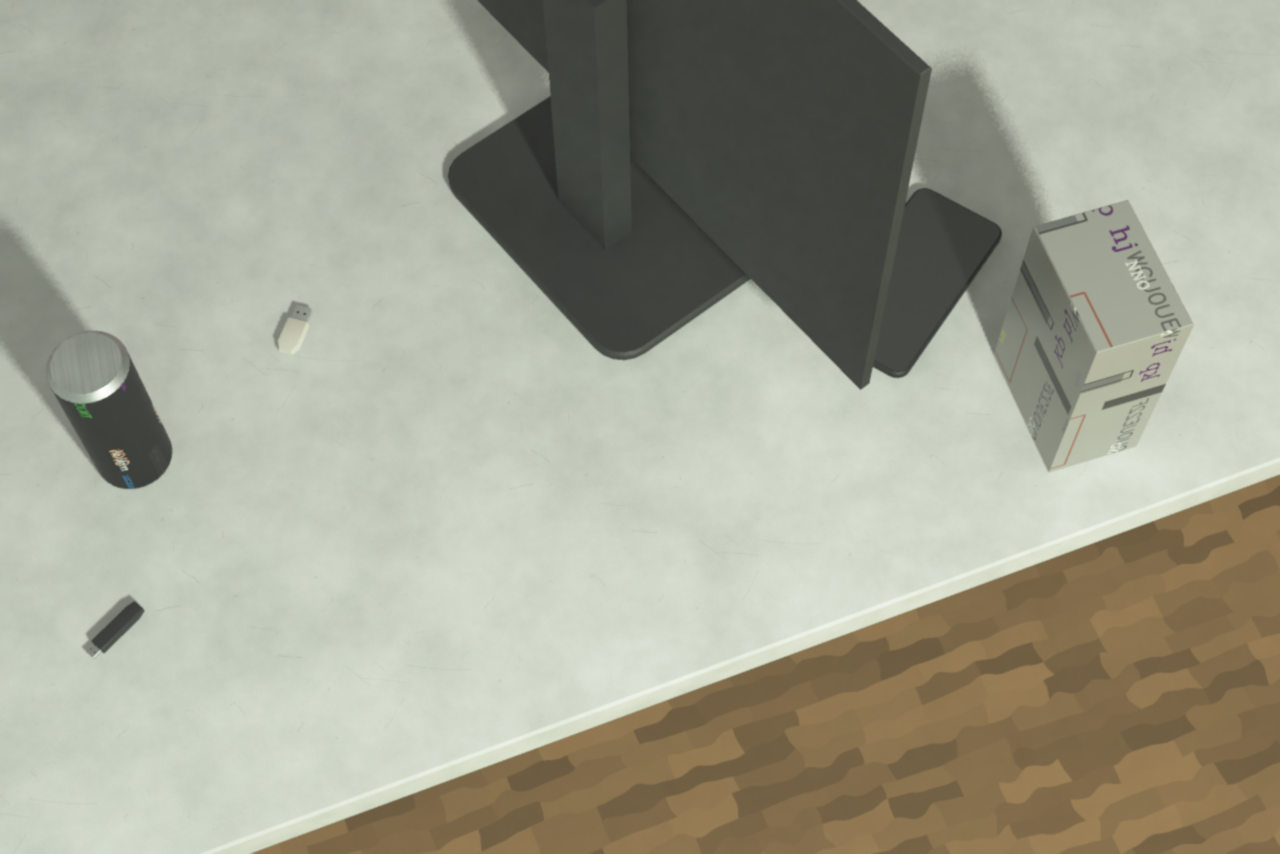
<question>Give me the depth of the USB stick @ x=294, y=330.</question>
<answer>140 centimetres</answer>
<question>Give me the depth of the box @ x=1090, y=335.</question>
<answer>121 centimetres</answer>
<question>Are the camera and the phone @ x=929, y=275 separated by more than 77 centimetres? Return a boolean.</question>
<answer>true</answer>
